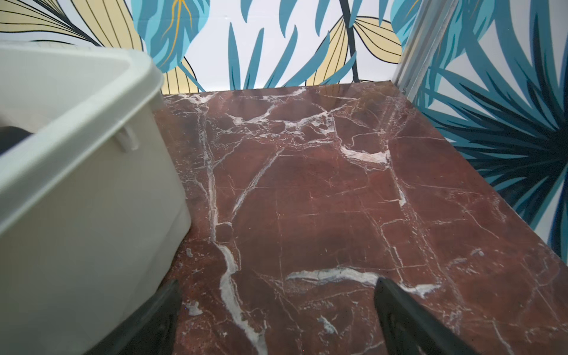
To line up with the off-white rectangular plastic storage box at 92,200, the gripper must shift left.
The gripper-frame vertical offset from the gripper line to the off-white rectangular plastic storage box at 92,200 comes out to 4 cm up.
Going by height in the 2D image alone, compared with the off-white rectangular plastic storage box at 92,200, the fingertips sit lower.
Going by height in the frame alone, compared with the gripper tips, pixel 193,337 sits lower.
